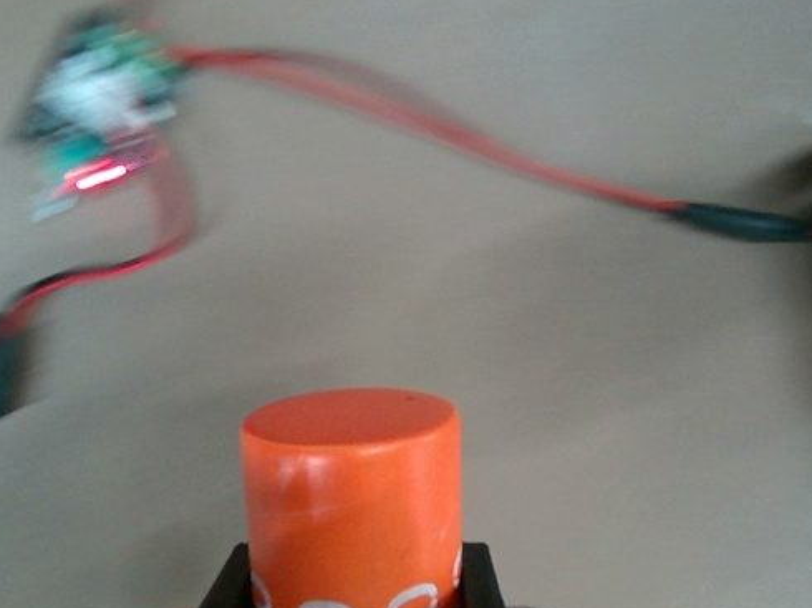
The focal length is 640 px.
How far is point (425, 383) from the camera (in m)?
0.261
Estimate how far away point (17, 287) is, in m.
0.232
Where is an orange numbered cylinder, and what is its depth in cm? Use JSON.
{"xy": [352, 471], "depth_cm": 11.6}
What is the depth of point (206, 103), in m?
0.219
